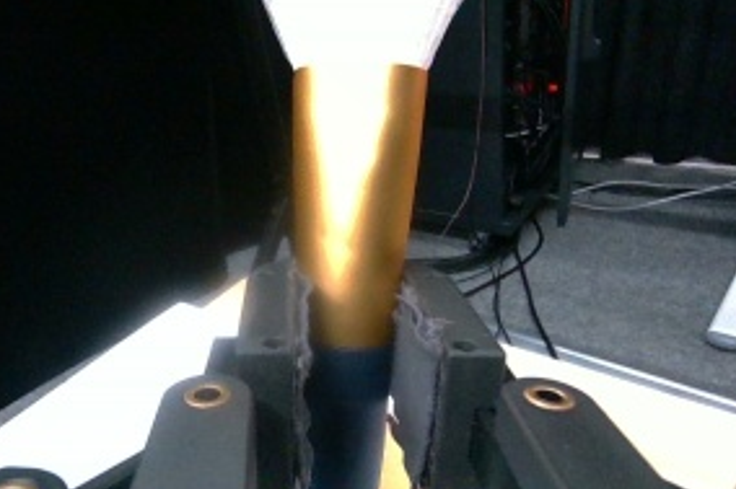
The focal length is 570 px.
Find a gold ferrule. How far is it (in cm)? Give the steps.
Pixel: (356, 102)
Edges: (360, 68), (360, 347)
Apparent size = 347 − 68 = 279 px
Physical size ≈ 4.4 cm
Depth = focal length × physical size / apparent size = 570 × 4.4 / 279 = 9.0 cm
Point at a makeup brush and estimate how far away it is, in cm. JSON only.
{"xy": [361, 21], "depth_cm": 8.1}
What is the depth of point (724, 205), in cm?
159.3
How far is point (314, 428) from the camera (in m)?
0.100
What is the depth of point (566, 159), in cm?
134.5
